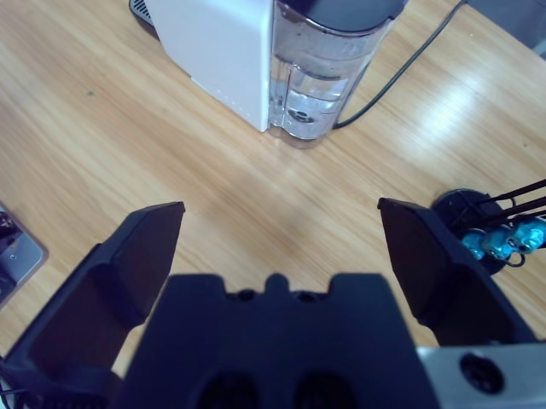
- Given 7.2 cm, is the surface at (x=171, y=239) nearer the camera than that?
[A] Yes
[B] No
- B
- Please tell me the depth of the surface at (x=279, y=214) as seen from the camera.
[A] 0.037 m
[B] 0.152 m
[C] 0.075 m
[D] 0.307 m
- D
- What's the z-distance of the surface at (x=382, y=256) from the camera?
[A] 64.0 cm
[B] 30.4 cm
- B
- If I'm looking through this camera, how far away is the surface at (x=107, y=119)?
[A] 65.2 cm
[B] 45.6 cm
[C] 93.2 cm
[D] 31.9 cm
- D
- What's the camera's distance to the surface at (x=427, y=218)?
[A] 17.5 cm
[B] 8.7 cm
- B
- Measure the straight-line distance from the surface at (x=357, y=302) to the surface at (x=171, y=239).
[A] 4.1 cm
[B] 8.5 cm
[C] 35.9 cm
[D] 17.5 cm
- B
